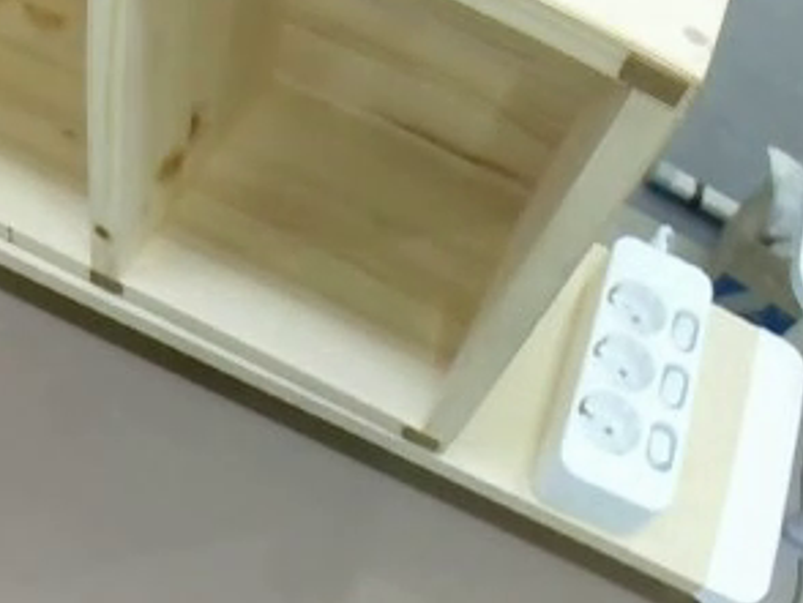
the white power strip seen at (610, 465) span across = 7.6 centimeters
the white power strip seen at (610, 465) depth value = 51.4 centimeters
